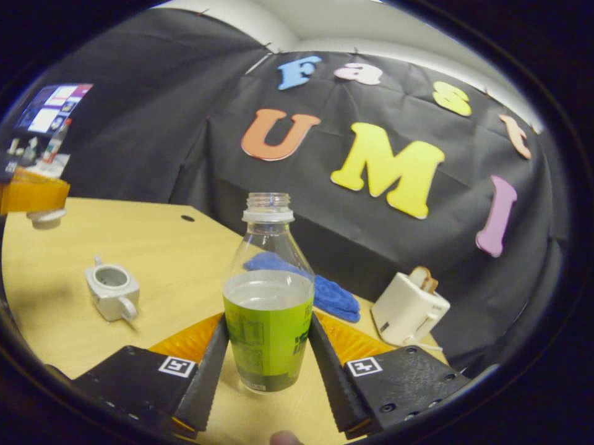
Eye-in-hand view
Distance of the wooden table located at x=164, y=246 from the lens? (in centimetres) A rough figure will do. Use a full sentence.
The depth at the wooden table located at x=164, y=246 is 39 centimetres.
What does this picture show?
A gripper holds a clear plastic bottle with a green label over a light-coloured table, with a white cup, a blue cloth and a toaster nearby and colourful letters on a black backdrop.
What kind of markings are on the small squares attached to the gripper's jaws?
Black-and-white tag patterns
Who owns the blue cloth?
The photo doesn't show who owns the blue cloth.
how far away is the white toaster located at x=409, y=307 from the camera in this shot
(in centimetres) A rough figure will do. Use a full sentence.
The z-distance from the camera to the white toaster located at x=409, y=307 is 34 centimetres.
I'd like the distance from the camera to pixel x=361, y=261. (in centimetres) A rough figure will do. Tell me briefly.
In camera coordinates, pixel x=361, y=261 has a depth of 61 centimetres.
